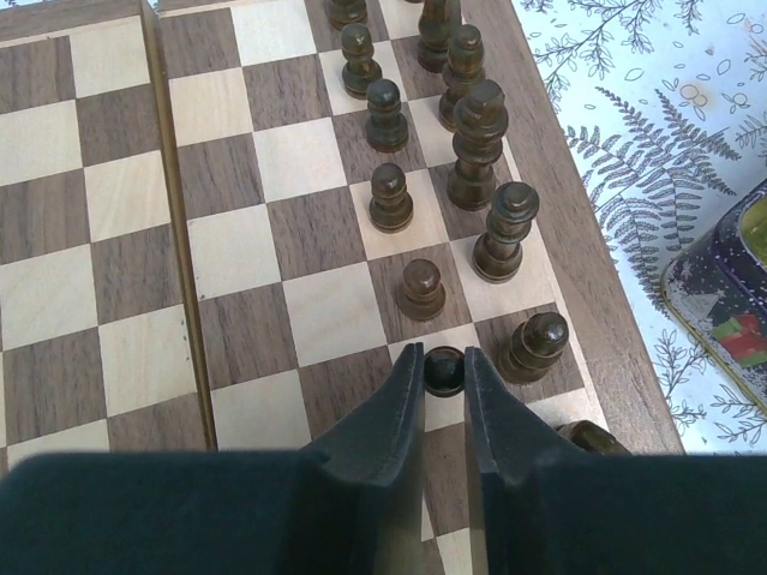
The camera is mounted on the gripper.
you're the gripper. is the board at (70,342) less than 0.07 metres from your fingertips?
Nope
